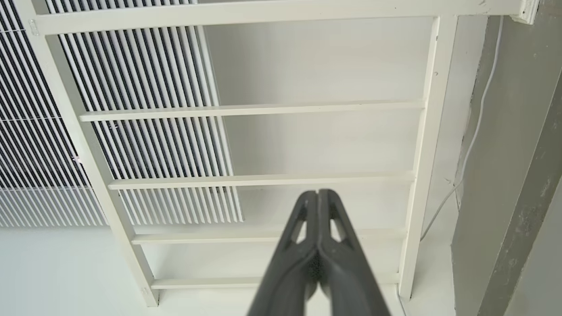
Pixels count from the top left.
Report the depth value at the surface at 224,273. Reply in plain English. The camera is 108.8 cm from the surface at 224,273.
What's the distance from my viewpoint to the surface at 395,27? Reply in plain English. About 88.0 cm.
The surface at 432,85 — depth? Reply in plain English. That's 69.1 cm.
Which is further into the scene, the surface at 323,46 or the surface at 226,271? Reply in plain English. The surface at 226,271 sits farther back.
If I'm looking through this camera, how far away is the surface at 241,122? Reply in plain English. Looks like 105.7 cm.
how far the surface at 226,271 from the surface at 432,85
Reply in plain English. roughly 83.2 cm
